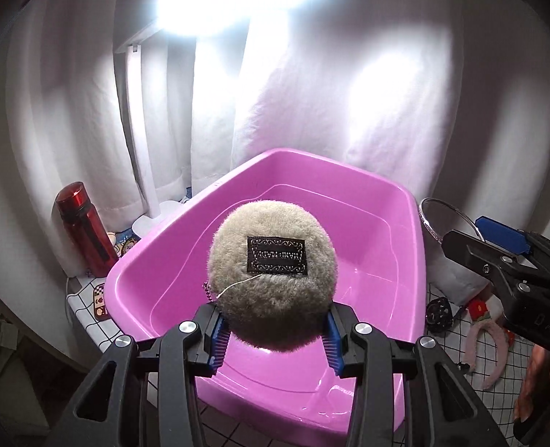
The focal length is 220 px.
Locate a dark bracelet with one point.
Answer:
[438, 313]

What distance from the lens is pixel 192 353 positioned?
65mm

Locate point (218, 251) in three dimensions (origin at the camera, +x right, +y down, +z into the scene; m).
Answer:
(-0.024, 0.012, 0.092)

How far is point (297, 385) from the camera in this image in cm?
24.5

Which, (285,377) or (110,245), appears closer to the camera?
(285,377)

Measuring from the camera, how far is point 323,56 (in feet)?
0.928

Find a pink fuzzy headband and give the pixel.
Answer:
(485, 353)

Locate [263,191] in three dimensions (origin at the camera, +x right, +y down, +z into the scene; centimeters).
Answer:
(-1.9, -5.4, 37.2)

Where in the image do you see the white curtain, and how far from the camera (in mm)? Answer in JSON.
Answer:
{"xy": [312, 96], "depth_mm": 329}

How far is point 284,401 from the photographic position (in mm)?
225

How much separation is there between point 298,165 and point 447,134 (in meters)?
0.251

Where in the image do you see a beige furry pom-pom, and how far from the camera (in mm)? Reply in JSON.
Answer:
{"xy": [272, 273], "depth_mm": 84}

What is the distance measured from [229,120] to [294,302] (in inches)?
17.55

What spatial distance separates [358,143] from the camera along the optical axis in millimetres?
339

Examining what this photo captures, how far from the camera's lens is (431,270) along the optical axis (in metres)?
0.383

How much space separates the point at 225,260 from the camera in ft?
0.290

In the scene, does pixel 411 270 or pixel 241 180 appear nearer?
pixel 411 270

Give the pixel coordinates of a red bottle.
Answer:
(84, 230)

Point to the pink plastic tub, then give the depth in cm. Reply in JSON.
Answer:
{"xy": [419, 277], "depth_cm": 17.1}

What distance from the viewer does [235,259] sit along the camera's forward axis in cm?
8.7

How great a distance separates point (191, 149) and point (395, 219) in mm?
437

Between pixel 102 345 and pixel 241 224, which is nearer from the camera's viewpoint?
pixel 241 224

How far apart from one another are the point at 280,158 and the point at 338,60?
8.05 inches
